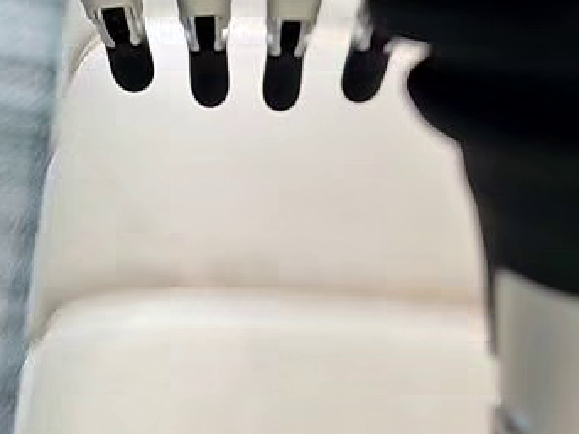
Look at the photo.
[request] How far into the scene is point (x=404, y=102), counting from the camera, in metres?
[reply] 0.279 m
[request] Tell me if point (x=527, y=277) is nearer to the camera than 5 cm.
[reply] no
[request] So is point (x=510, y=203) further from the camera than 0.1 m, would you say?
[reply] no
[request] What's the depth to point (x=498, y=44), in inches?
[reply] 2.1 in
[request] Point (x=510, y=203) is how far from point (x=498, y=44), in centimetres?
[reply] 1.9 cm
